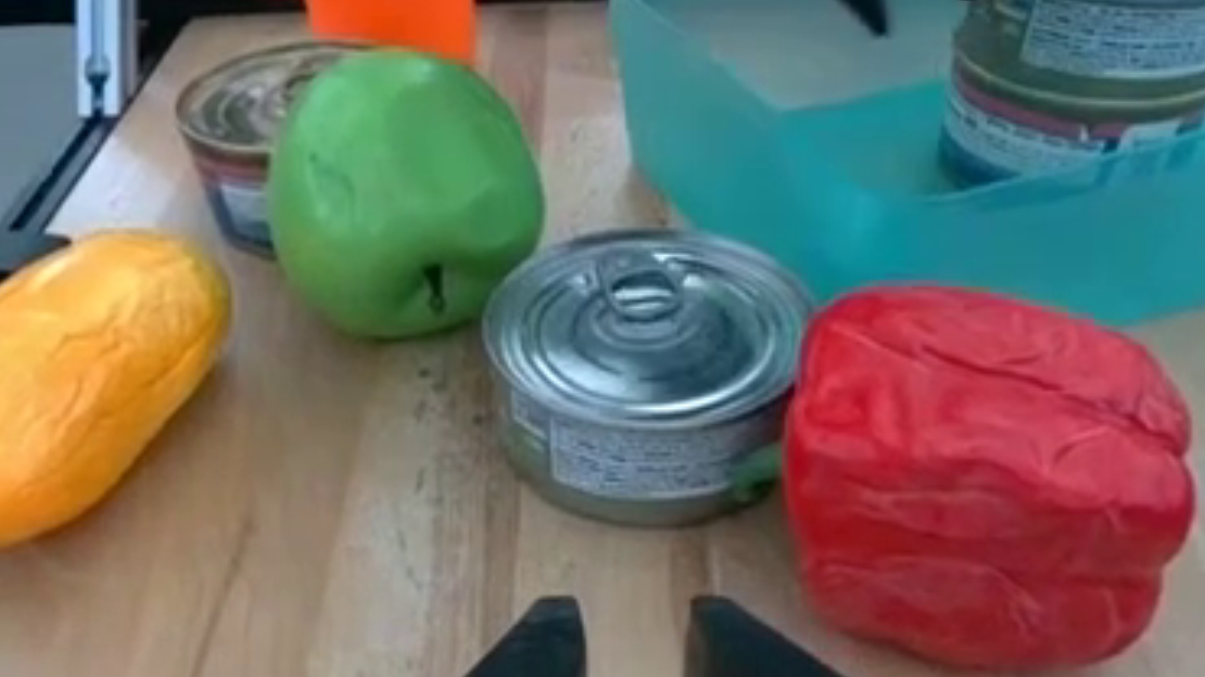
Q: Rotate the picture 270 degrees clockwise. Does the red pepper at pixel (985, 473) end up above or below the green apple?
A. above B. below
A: A. above
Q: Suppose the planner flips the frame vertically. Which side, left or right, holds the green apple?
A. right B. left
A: B. left
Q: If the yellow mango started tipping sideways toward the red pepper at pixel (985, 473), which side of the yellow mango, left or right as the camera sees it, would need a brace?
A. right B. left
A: A. right
